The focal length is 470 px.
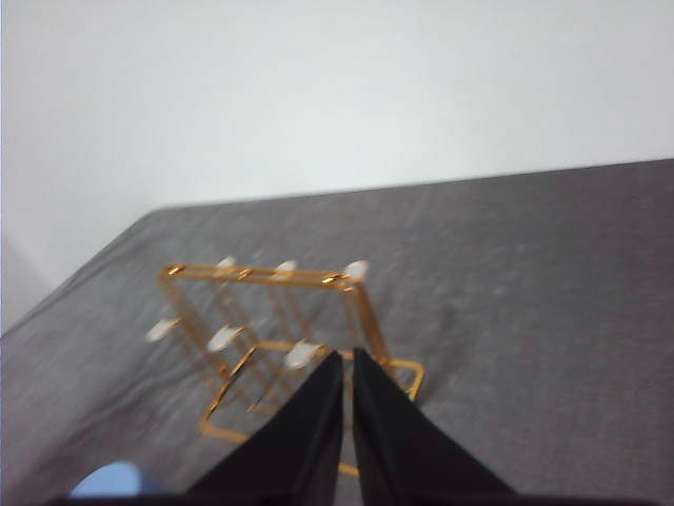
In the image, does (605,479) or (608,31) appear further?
(608,31)

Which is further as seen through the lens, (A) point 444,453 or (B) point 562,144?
(B) point 562,144

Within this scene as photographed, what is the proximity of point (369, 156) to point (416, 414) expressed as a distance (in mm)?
778

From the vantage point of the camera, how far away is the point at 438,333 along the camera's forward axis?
1.740 feet

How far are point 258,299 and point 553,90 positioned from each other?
0.512 m

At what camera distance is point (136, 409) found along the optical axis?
1.900ft

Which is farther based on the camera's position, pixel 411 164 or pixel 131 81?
pixel 131 81

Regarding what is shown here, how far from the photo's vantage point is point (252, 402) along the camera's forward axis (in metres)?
0.533

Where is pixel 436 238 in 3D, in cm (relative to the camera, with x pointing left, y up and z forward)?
(-13.0, 1.8, 67.7)

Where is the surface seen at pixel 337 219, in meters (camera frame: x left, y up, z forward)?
(0.014, 0.054, 0.810)

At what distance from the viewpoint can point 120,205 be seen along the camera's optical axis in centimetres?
116.9

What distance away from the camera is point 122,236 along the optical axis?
1043mm

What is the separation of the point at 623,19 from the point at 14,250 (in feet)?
5.297

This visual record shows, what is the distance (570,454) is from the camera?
1.255 feet

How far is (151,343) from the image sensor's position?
0.682 m

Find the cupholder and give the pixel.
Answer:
(275, 337)

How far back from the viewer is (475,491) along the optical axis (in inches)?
2.61

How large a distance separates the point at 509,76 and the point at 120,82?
72.8 cm
